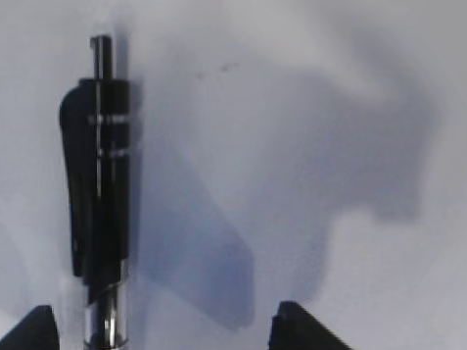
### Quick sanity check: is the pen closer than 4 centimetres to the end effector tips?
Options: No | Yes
Yes

